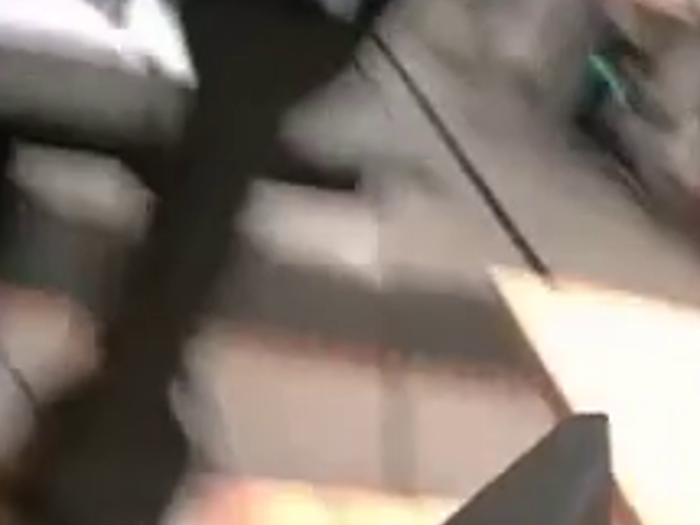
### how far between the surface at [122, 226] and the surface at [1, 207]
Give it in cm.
35.9 centimetres

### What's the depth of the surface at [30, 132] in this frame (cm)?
80.2 centimetres

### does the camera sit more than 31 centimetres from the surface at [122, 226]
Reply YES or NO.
YES

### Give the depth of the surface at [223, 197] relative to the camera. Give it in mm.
471 millimetres

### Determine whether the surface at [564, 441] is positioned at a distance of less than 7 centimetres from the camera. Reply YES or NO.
NO

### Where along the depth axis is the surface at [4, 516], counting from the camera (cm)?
59.4 centimetres

